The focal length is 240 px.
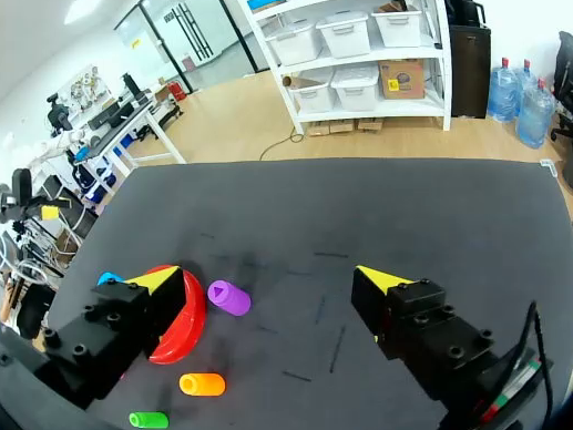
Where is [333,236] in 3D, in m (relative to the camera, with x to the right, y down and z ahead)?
(0.063, 0.030, 0.316)

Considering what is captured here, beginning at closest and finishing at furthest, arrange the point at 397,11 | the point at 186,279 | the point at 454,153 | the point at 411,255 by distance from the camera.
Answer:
the point at 411,255 < the point at 186,279 < the point at 397,11 < the point at 454,153

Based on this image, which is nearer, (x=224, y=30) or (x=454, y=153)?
(x=454, y=153)

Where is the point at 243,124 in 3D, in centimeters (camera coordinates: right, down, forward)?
(-42.8, -89.4, 218.2)

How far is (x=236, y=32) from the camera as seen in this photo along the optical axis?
2666 mm

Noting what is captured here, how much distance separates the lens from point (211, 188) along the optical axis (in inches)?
18.68

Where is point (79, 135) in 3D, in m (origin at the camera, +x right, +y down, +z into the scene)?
(-2.429, -0.848, 1.820)

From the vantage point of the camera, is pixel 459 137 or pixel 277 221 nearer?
pixel 277 221

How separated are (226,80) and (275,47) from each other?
2.878 metres

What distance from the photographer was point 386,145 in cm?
134.1

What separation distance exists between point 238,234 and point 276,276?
0.345 feet

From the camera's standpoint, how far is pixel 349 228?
31.3cm

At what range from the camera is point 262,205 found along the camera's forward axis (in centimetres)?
39.6

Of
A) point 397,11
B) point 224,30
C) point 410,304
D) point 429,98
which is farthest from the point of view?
point 224,30

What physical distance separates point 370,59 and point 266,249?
4.101 ft

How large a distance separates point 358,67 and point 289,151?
0.792 meters

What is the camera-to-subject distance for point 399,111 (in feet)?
4.080

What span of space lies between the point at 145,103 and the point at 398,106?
216.9 cm

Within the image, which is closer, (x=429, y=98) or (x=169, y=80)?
(x=429, y=98)

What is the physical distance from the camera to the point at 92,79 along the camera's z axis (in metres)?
2.784

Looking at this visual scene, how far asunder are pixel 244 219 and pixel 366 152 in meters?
1.207

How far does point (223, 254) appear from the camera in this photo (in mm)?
362

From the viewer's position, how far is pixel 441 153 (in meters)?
1.145
